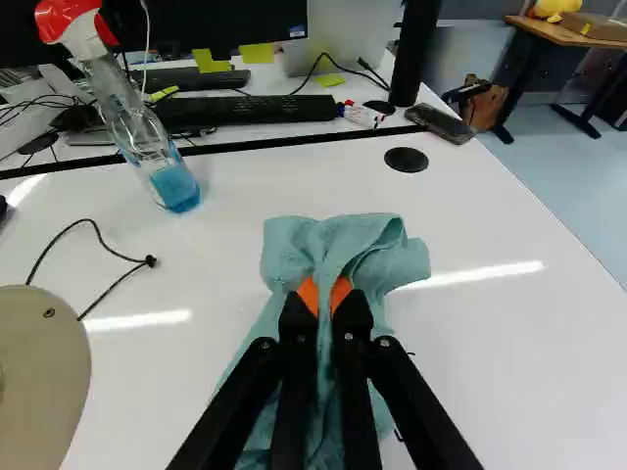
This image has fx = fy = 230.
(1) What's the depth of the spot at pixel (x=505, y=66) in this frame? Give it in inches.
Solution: 72.4 inches
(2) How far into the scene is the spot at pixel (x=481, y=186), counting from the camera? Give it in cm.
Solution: 43.6 centimeters
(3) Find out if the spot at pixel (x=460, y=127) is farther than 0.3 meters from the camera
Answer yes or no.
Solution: yes
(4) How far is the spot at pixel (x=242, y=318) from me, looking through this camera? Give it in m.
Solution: 0.289 meters
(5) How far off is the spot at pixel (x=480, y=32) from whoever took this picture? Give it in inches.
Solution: 66.7 inches
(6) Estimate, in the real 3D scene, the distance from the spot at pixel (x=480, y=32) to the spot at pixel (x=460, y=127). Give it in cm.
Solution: 195.0 centimeters
